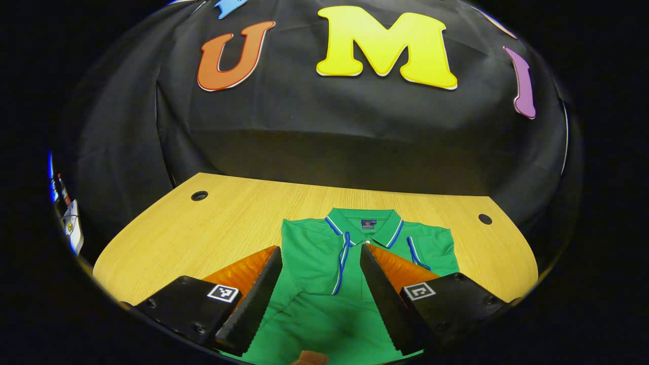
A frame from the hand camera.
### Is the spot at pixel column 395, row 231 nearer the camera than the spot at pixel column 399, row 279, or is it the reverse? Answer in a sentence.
The spot at pixel column 399, row 279 is the nearer one.

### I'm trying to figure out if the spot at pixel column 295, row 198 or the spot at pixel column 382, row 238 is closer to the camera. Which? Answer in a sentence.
Pretty sure it's the spot at pixel column 382, row 238.

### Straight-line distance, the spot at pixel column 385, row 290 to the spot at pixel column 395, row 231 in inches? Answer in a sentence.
My estimate is 10.6 inches.

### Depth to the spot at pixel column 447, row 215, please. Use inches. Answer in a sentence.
The depth is 14.1 inches.

